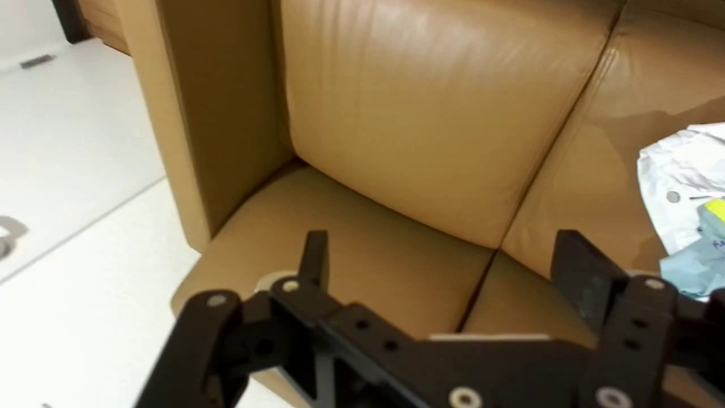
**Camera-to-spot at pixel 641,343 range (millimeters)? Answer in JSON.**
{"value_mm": 86}

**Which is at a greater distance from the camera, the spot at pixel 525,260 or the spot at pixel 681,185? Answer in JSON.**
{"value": "spot at pixel 525,260"}

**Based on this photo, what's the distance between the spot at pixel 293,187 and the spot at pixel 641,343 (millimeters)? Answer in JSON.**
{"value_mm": 980}

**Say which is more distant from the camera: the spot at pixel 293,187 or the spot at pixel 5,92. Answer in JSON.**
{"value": "spot at pixel 5,92"}

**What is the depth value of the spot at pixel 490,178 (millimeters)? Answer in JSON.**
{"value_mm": 775}

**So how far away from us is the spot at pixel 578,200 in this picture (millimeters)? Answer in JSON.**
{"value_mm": 703}

